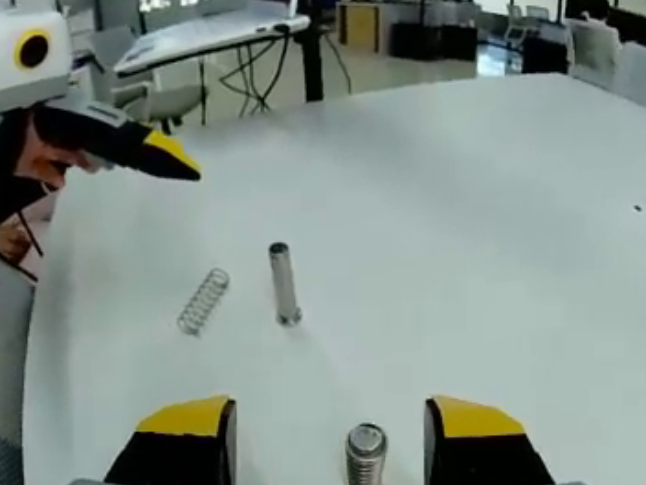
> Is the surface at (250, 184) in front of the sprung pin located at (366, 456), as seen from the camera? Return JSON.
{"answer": false}
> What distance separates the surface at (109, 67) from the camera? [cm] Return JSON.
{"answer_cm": 179.1}
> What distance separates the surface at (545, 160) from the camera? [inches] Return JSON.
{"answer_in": 17.1}
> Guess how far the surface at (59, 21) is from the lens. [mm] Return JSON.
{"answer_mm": 179}
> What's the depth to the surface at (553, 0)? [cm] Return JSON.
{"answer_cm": 399.8}
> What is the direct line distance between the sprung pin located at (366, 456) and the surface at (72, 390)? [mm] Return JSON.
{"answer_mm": 194}
